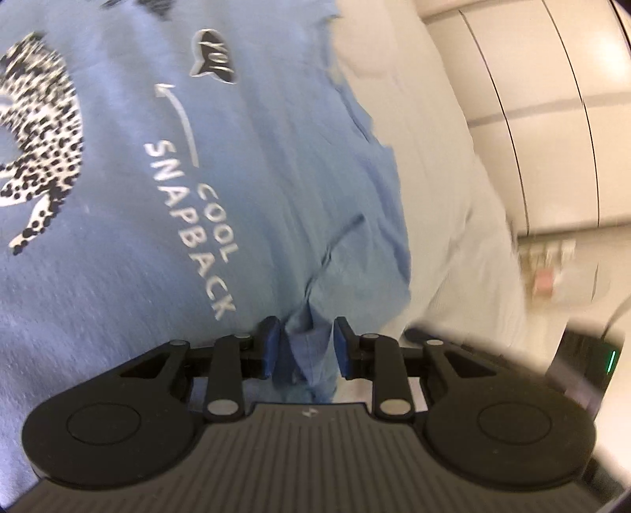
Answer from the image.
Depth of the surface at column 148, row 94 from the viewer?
0.108 m
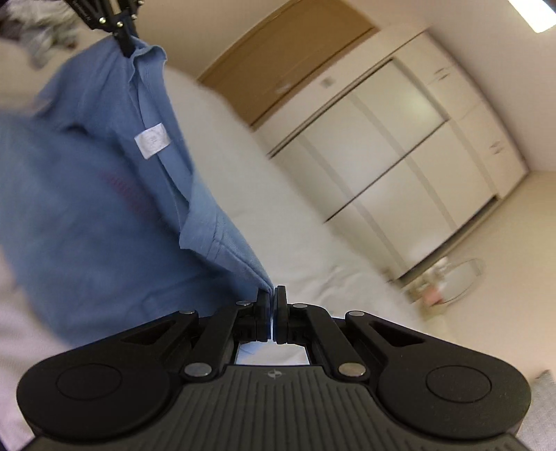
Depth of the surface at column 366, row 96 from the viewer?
2.089 m
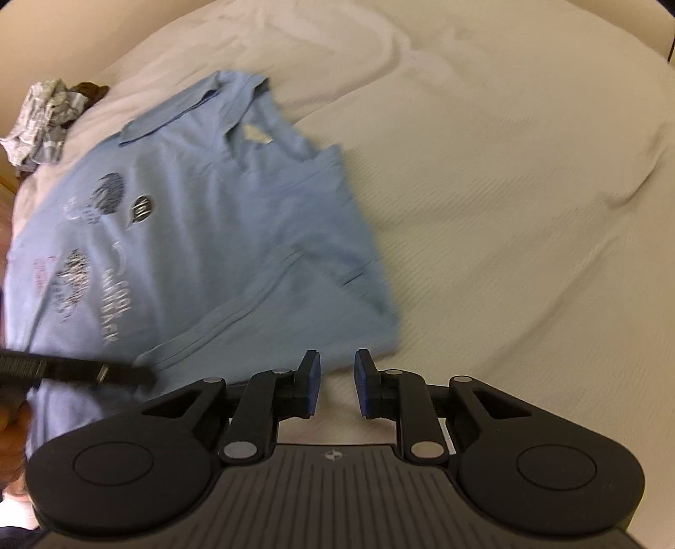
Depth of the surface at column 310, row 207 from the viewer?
0.235 m
